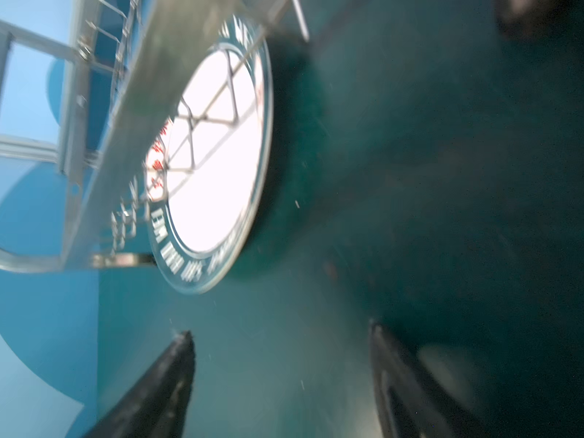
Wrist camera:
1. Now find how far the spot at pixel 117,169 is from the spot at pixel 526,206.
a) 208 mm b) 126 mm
b
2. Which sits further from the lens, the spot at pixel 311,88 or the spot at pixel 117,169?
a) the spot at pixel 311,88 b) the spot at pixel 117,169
a
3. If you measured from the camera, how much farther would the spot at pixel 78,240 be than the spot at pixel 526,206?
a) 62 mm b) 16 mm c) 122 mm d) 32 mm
a
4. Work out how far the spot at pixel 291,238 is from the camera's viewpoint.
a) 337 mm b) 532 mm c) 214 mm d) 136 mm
d
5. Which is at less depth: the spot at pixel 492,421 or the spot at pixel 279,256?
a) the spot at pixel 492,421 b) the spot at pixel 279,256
a
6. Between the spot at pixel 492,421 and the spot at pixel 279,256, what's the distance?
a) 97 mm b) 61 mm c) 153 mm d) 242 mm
a
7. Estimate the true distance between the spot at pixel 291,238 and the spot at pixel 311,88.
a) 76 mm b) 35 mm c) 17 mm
a
